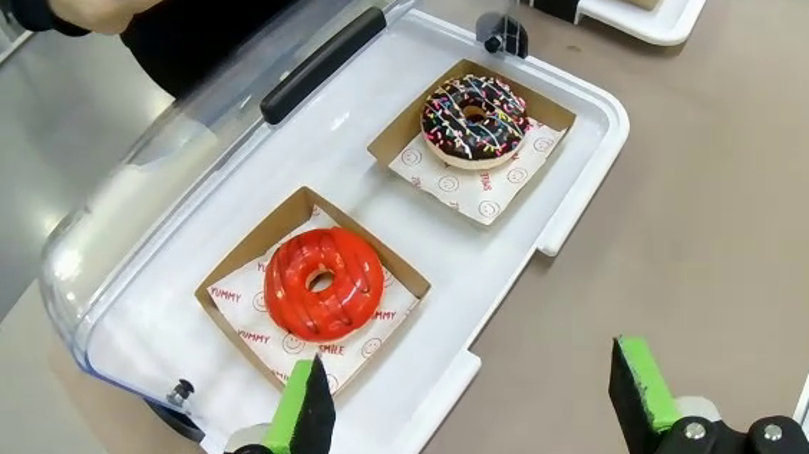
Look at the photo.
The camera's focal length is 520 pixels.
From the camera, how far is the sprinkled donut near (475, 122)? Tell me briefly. About 446 millimetres from the camera.
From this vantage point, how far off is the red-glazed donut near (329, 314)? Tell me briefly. The depth is 359 millimetres.
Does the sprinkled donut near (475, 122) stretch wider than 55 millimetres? Yes.
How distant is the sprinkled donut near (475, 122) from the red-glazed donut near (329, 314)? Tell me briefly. About 204 millimetres apart.
